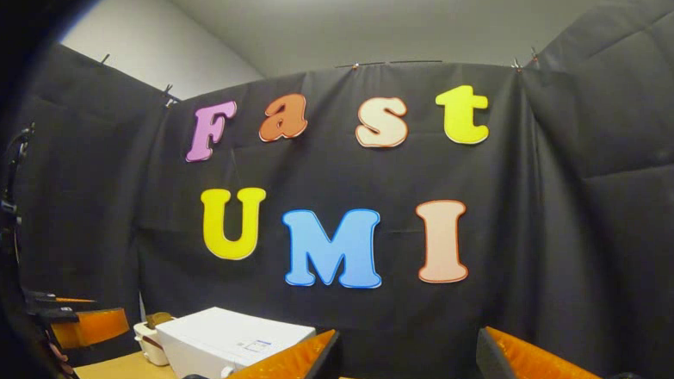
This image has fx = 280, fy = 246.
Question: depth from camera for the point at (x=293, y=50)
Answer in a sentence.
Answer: In camera coordinates, the point at (x=293, y=50) has a depth of 273.3 centimeters.

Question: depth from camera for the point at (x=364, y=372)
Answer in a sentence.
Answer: In camera coordinates, the point at (x=364, y=372) has a depth of 76.8 centimeters.

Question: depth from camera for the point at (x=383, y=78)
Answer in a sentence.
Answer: In camera coordinates, the point at (x=383, y=78) has a depth of 109.4 centimeters.

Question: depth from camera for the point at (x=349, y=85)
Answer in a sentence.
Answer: In camera coordinates, the point at (x=349, y=85) has a depth of 112.3 centimeters.

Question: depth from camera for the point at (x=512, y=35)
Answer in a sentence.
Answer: In camera coordinates, the point at (x=512, y=35) has a depth of 194.5 centimeters.

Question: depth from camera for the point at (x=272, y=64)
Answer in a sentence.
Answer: In camera coordinates, the point at (x=272, y=64) has a depth of 298.6 centimeters.

